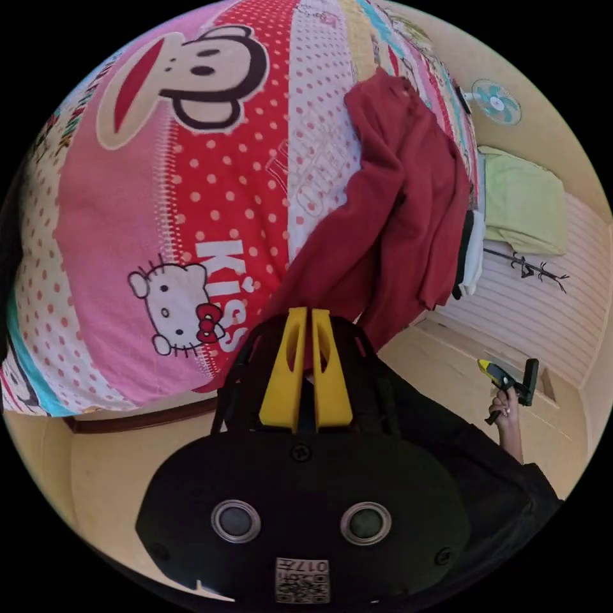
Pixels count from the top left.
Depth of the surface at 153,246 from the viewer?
10.2 cm
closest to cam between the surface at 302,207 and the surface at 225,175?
the surface at 225,175
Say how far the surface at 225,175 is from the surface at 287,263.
9.8 cm
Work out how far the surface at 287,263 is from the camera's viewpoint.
17.0 cm
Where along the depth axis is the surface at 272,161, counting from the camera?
12.8 cm
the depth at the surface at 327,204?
17.6 cm
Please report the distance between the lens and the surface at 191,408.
78.8 cm
